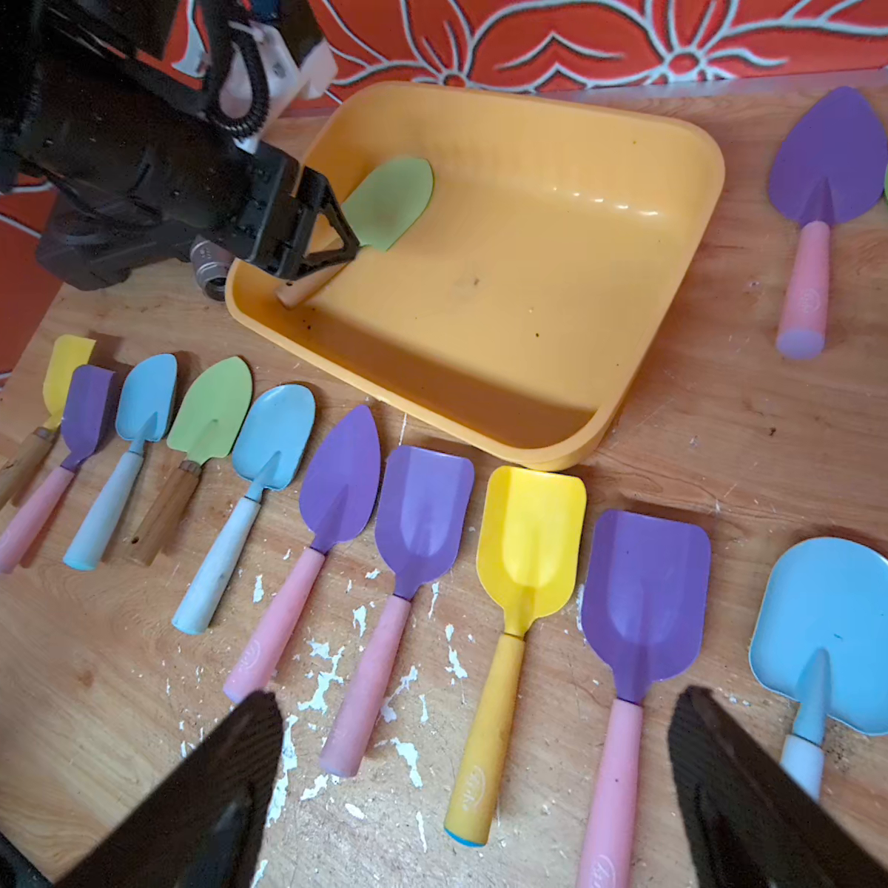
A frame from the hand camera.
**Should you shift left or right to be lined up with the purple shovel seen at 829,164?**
right

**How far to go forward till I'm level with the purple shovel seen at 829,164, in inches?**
13.6 inches

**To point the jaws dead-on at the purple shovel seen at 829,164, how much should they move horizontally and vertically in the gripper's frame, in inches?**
10.0 inches right; 3.5 inches up

